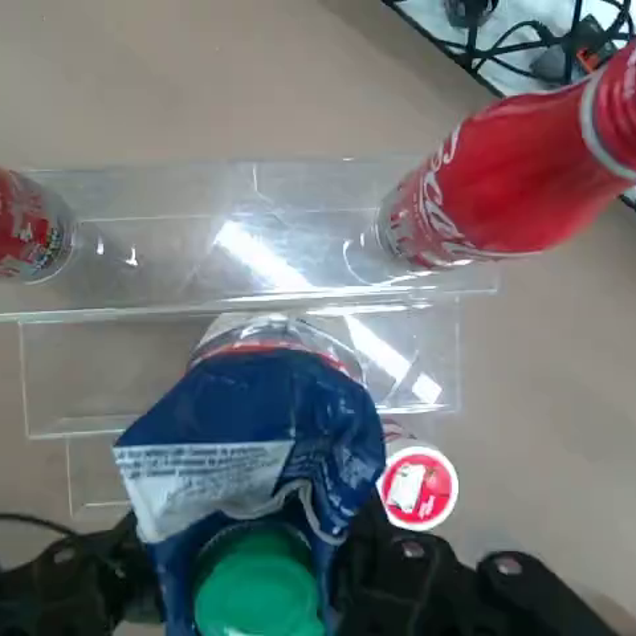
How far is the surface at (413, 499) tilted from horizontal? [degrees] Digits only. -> 0
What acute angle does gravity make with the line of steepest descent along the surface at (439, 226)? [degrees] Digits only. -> 1
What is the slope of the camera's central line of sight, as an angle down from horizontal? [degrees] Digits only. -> 84
